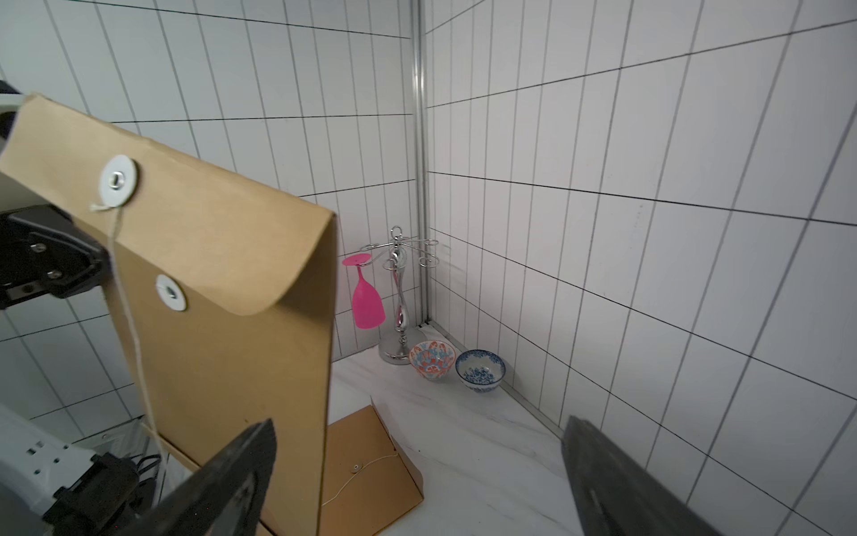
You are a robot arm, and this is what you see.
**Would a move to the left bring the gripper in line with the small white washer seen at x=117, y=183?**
yes

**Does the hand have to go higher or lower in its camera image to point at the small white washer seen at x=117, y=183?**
To line up on the small white washer seen at x=117, y=183, the camera view shows the gripper should go up.

